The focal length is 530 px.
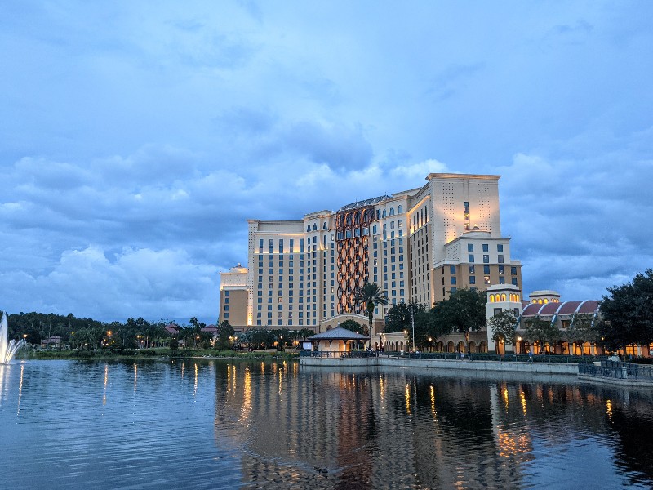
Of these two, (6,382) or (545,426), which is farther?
(6,382)

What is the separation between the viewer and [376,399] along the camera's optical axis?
147 ft

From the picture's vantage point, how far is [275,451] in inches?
949

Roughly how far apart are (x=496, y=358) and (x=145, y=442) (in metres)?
63.5

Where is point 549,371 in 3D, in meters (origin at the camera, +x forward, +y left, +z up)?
(68.62, -28.78, -16.36)

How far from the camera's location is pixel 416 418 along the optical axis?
33969 millimetres

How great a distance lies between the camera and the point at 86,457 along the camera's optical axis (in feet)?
75.6

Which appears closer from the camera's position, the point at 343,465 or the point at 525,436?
the point at 343,465

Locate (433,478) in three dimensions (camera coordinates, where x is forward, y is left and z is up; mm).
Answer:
(19453, -3923, -8546)

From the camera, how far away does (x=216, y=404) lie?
40750 millimetres

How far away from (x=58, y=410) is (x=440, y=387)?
35.4 metres

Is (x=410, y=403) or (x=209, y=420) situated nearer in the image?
(x=209, y=420)

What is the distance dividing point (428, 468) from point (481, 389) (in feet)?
108

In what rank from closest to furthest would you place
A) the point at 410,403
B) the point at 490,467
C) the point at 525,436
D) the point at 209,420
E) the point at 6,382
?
the point at 490,467
the point at 525,436
the point at 209,420
the point at 410,403
the point at 6,382

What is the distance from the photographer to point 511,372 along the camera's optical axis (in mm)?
74125

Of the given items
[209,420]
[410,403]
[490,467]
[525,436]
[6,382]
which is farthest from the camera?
[6,382]

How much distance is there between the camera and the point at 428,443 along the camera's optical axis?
25.8m

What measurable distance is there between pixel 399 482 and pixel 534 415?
19.4 metres

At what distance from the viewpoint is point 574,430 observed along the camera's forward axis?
29328 millimetres

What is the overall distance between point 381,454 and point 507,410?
17242 mm

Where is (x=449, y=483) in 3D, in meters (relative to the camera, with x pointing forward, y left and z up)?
(18.81, -4.34, -8.44)

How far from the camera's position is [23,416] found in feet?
113

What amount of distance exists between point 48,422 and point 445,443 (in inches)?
920
